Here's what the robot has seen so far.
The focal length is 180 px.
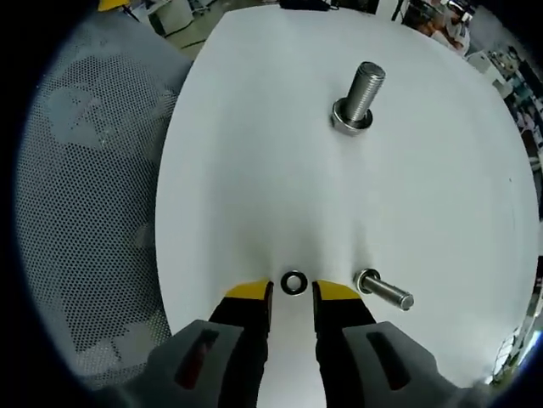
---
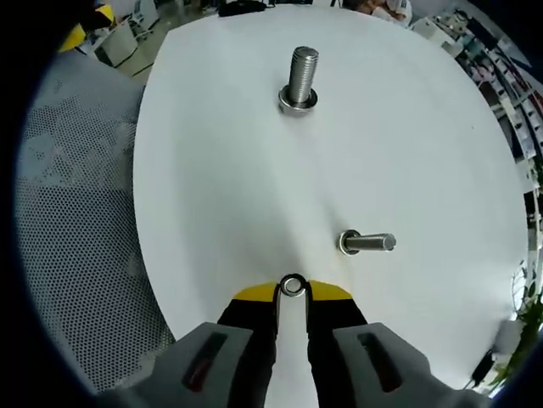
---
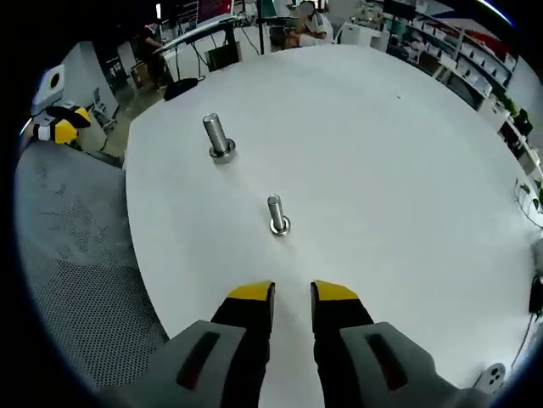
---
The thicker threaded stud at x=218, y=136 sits 20 cm from the camera.
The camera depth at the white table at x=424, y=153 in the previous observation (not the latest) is 17 cm.
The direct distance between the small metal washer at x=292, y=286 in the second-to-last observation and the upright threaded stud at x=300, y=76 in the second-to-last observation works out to 17 cm.
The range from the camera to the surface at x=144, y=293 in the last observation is 16 cm.
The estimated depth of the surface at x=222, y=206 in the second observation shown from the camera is 14 cm.
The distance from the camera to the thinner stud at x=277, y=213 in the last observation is 15 cm.
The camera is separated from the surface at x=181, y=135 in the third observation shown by 29 cm.
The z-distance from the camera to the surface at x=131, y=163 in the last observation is 27 cm.
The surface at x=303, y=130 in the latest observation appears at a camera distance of 26 cm.
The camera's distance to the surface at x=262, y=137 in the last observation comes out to 26 cm.
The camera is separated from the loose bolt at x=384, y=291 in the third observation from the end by 9 cm.
